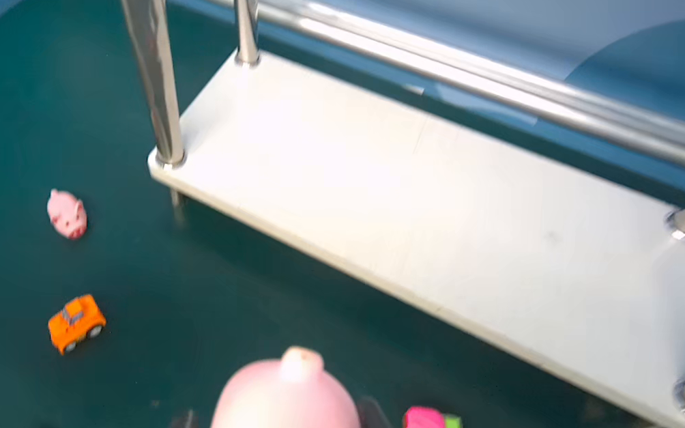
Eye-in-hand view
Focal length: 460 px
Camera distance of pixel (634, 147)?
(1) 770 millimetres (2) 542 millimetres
2
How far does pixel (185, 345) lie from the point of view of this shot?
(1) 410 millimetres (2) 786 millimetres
1
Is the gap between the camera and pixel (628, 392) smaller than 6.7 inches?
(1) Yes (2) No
2
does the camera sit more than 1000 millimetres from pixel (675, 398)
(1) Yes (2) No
2
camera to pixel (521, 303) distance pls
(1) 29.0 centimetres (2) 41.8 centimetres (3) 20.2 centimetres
2
